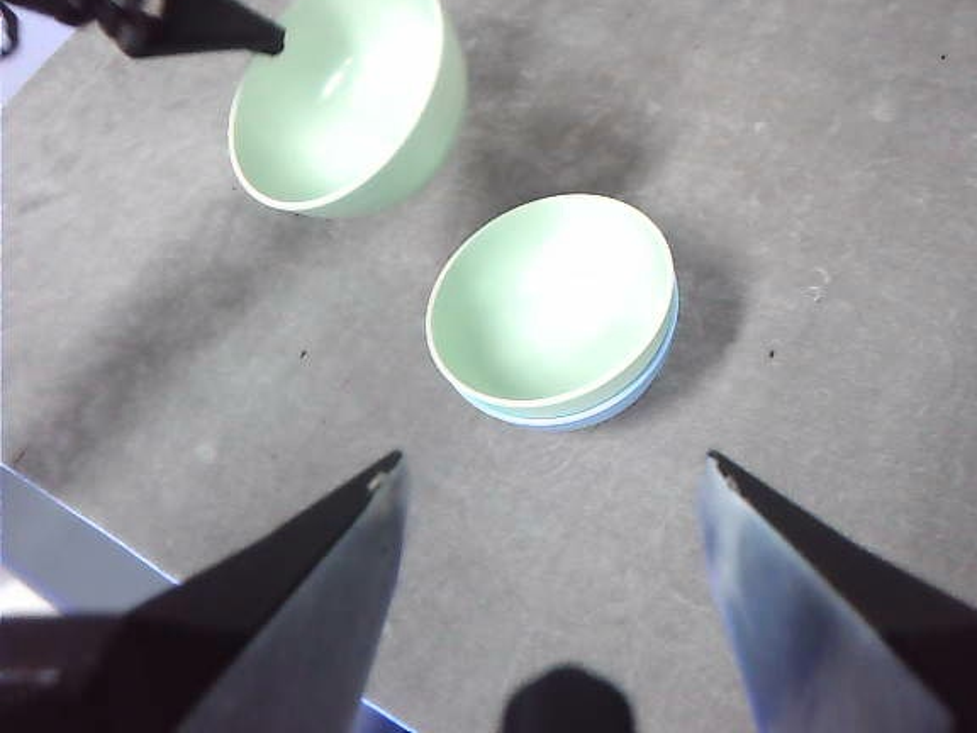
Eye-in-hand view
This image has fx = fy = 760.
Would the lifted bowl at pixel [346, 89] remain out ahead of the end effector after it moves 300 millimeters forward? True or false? True.
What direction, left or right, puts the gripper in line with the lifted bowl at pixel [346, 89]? Left.
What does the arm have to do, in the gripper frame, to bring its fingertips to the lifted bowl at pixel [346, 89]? 126 millimeters to the left; 36 millimeters up; 379 millimeters forward.
